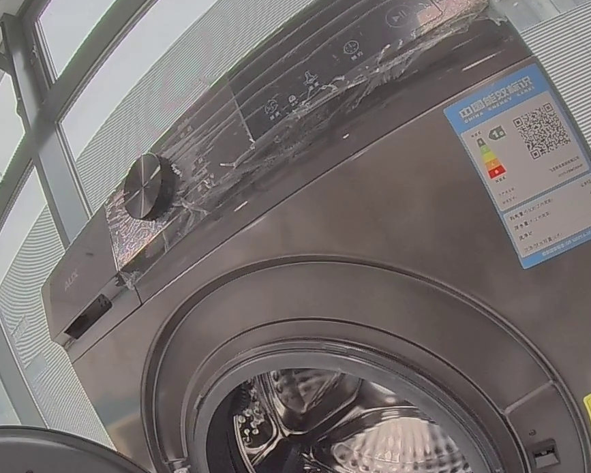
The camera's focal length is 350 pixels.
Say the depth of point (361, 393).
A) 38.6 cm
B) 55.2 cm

B

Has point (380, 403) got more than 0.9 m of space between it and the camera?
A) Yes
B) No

B

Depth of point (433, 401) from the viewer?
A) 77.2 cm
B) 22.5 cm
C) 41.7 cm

B

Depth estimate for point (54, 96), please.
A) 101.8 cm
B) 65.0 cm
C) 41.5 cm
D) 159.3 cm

D

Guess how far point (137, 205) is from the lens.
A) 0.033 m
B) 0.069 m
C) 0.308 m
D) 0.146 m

C

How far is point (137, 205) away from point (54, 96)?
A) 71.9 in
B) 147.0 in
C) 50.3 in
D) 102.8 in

A

